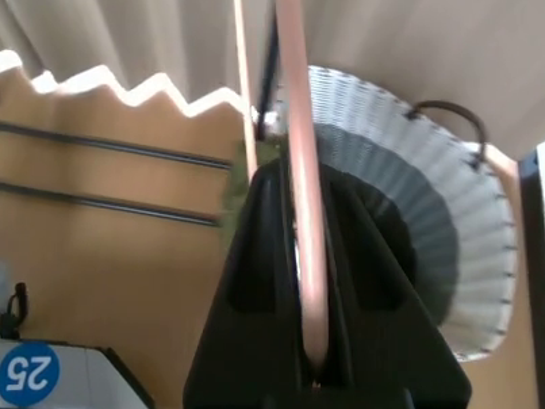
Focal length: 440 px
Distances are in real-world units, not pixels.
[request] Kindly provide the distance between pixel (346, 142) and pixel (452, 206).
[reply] approximately 237 mm
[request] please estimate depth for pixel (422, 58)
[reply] approximately 1010 mm
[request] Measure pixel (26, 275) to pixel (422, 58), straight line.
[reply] approximately 1018 mm
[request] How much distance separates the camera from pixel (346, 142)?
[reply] approximately 894 mm
